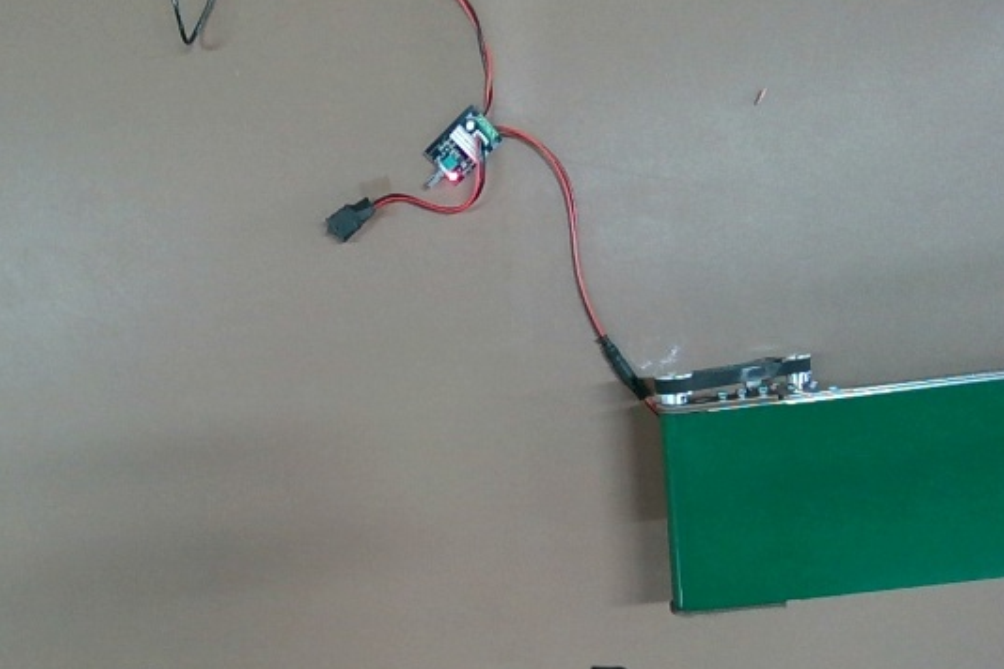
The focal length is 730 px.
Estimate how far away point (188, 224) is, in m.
0.57
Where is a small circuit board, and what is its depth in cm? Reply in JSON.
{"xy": [467, 141], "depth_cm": 54.2}
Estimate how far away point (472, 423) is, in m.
0.59
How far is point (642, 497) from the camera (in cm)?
59.3
